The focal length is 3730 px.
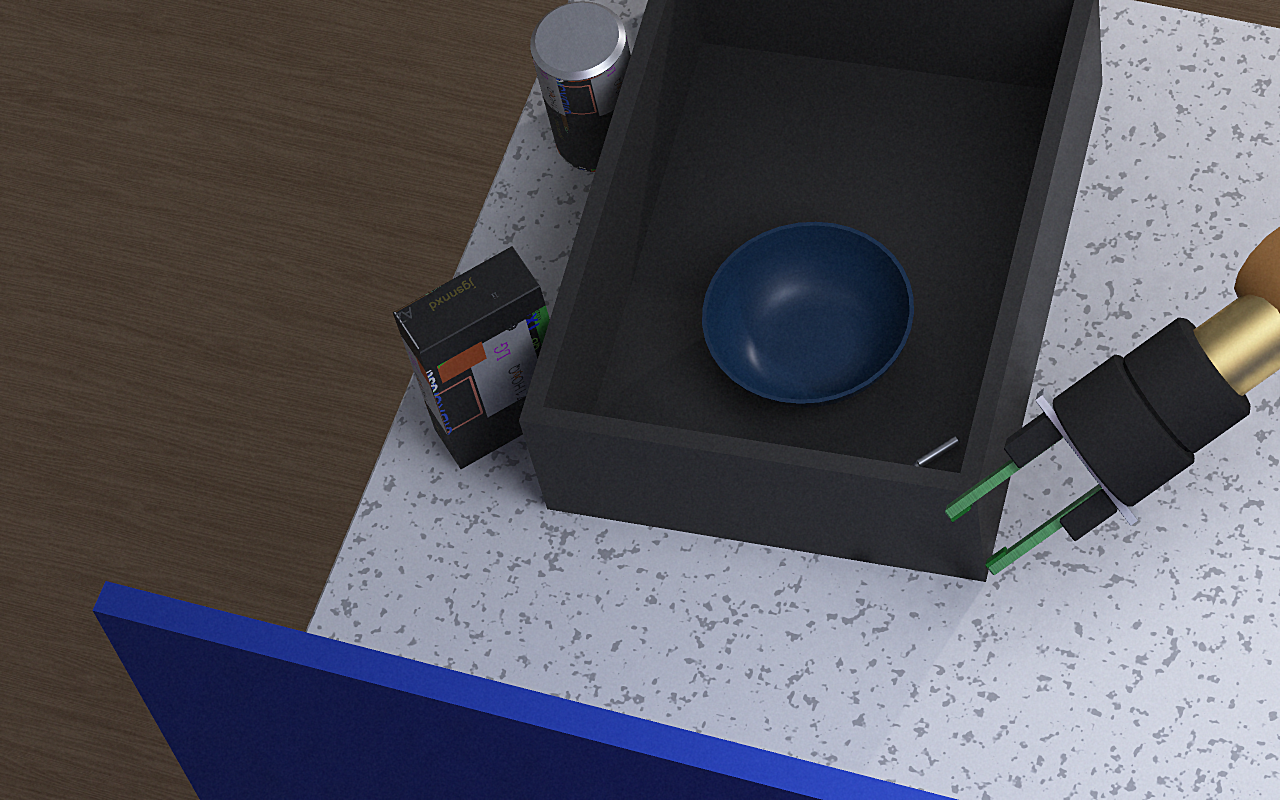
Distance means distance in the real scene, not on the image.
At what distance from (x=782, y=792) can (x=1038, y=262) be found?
52.7 cm

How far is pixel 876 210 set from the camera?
2.584m

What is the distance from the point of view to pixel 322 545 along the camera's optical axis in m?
3.429

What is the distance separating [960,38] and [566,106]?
0.279 meters

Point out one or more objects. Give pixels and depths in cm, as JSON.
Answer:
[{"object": "box", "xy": [476, 353], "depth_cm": 242.8}, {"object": "bowl", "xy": [808, 314], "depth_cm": 254.4}]

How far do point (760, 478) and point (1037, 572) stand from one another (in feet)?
0.649

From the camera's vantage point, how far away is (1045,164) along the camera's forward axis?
2445 mm

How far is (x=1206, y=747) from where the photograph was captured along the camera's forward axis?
2.353 metres

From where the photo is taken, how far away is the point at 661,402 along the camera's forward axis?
252.9cm

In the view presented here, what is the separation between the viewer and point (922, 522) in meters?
2.381

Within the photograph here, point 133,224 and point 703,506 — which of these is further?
point 133,224

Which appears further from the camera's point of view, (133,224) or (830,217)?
(133,224)

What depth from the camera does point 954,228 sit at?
8.426ft

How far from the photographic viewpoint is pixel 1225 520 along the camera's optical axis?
2.432 m

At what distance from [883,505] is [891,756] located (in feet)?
0.526

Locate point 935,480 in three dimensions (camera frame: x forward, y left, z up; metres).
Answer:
(2.338, -0.185, -0.050)

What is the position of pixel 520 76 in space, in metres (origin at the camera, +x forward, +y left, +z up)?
(3.667, 0.118, 0.318)

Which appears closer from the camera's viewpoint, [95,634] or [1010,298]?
[1010,298]
